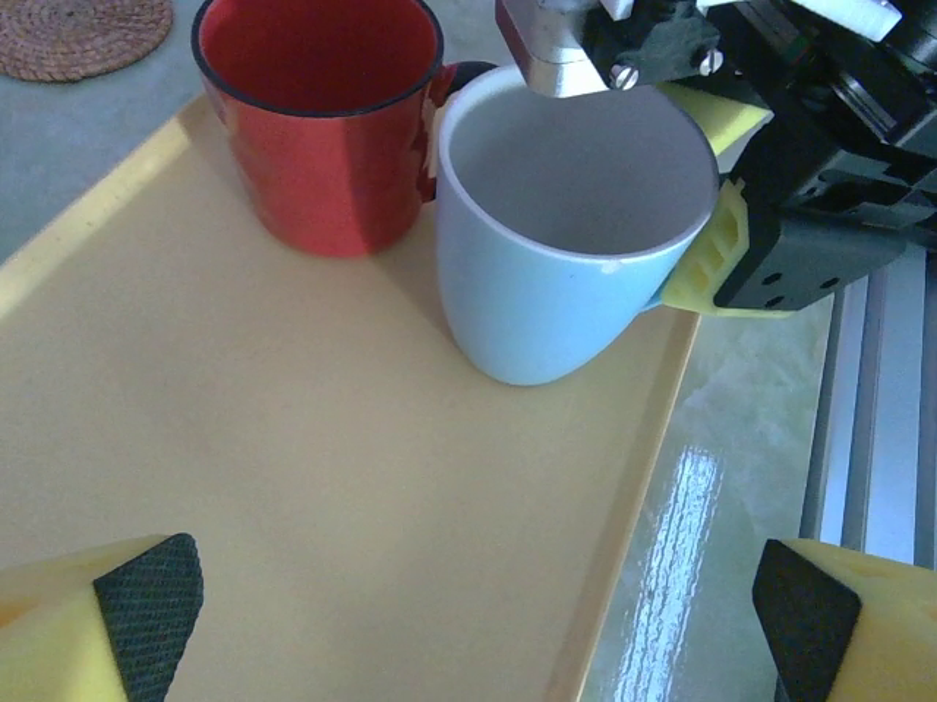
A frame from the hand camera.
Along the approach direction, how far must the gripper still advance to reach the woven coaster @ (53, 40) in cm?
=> Still 27.7 centimeters.
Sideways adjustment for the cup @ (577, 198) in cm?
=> My estimate is 3.7 centimeters right.
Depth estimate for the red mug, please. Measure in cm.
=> About 26.9 centimeters.
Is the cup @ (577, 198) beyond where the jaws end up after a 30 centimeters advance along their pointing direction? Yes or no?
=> No
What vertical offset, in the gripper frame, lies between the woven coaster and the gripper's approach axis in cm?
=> Go 6.9 centimeters up.
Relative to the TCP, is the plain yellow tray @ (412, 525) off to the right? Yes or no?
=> No
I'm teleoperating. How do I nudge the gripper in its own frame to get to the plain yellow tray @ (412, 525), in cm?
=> Move 2.4 centimeters left, 8.8 centimeters down and 8.5 centimeters forward.
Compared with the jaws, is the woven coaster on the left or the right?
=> Left, judging by the image.
